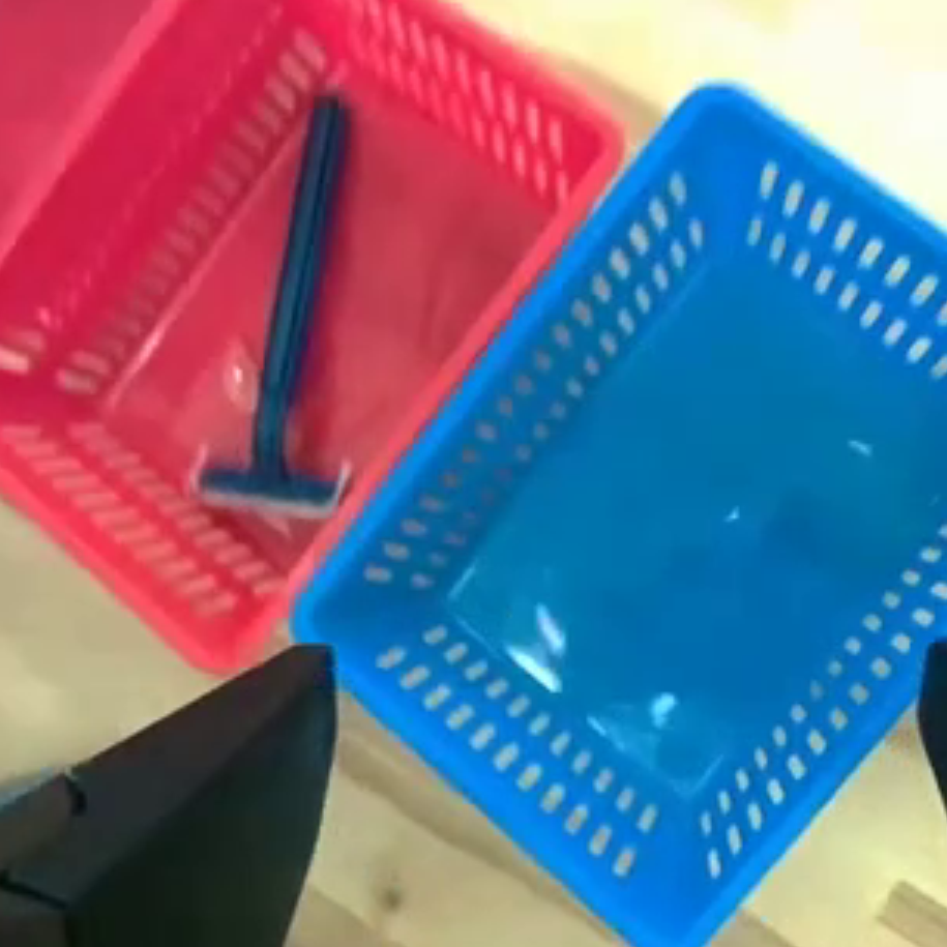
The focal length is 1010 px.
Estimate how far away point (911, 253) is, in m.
0.204
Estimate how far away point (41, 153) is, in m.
0.300
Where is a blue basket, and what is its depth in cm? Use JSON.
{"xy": [718, 560], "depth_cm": 26.2}
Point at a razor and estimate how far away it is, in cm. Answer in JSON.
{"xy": [290, 299], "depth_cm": 26.9}
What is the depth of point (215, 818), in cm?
7.8
